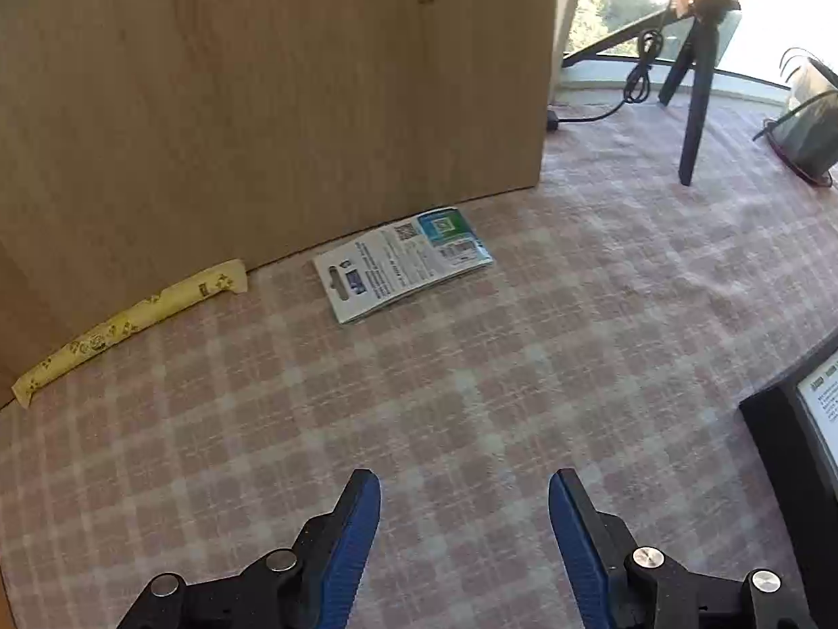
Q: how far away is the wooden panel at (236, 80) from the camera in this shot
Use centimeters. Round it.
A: 15cm.
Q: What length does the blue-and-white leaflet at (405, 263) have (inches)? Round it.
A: 4in.
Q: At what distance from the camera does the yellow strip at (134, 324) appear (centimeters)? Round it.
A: 24cm.
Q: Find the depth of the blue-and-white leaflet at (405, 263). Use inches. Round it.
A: 10in.
